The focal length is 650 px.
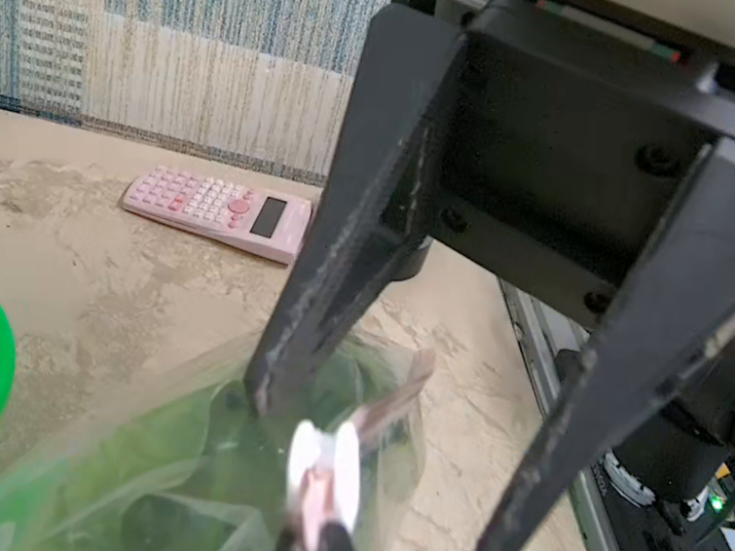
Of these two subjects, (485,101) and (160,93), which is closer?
(485,101)

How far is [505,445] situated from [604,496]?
0.06m

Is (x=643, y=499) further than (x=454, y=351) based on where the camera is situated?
No

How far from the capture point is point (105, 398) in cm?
38.4

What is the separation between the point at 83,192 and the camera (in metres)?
0.53

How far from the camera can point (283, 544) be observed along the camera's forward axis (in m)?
0.09

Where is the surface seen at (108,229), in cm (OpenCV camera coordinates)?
(-20.6, -3.6, 50.1)

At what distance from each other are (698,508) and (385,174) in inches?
16.14

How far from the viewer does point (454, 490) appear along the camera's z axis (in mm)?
417

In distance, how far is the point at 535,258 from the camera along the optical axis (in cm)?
15.4

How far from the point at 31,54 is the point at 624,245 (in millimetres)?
642

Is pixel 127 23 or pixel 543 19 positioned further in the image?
pixel 127 23

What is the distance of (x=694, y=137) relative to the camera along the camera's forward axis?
0.12 metres

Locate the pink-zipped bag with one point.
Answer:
(70,525)

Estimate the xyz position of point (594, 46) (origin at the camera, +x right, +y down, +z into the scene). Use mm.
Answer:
(44, -43, 129)

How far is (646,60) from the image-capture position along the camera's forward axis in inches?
5.00

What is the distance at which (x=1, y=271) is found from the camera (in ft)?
1.43

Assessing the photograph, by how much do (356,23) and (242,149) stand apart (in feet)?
0.57
